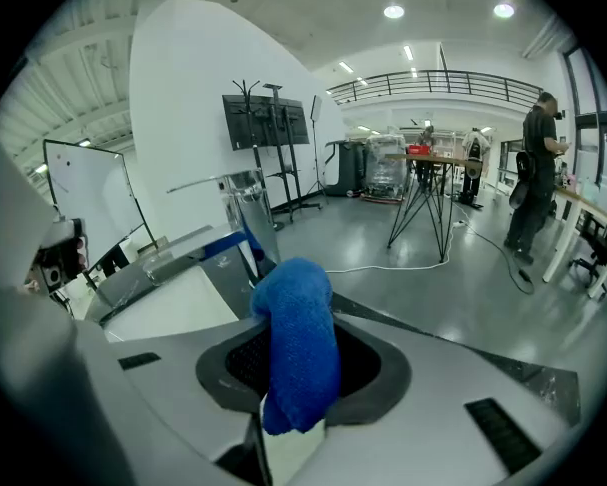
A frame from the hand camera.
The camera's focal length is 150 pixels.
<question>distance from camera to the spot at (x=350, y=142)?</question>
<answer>225.0 centimetres or so.</answer>
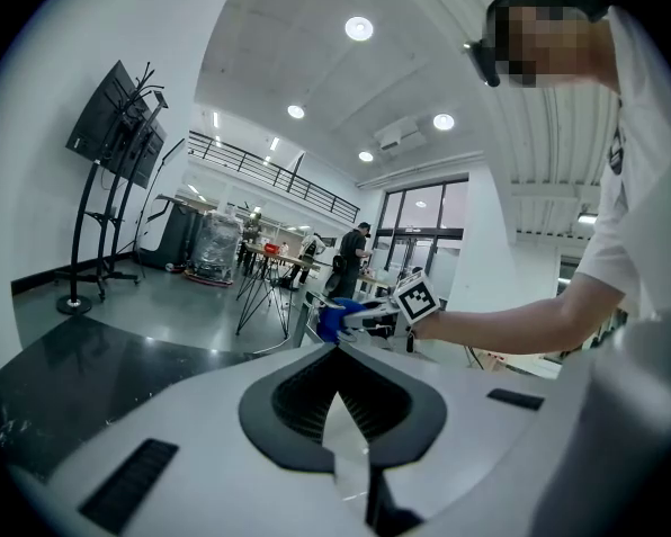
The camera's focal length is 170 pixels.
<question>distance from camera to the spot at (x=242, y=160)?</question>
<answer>469.1 centimetres or so.</answer>
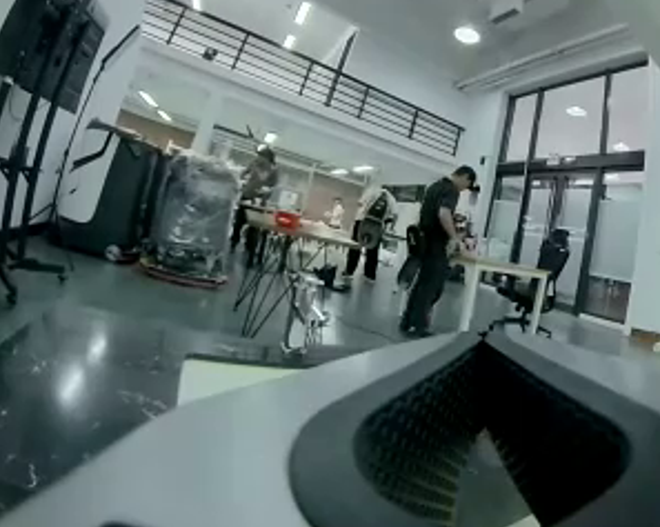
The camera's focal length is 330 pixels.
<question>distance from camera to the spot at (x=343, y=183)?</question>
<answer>728.5 centimetres or so.</answer>
